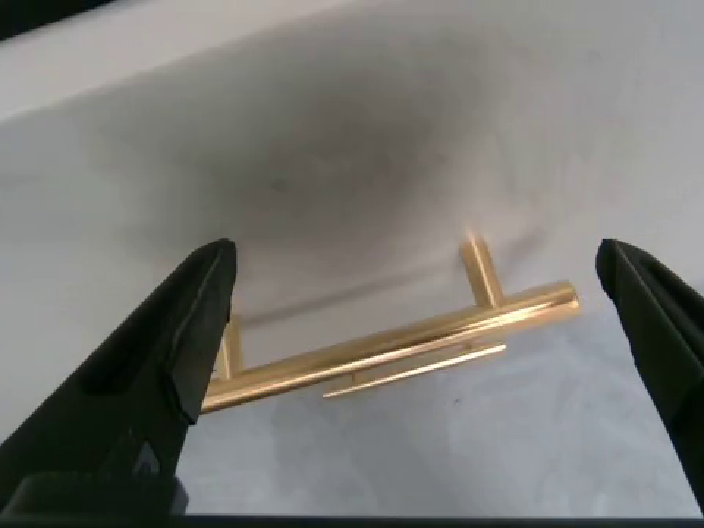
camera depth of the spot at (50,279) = 0.152m
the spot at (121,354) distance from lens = 0.087m
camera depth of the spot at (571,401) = 0.537m
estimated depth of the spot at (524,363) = 0.550m
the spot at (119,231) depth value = 0.139m
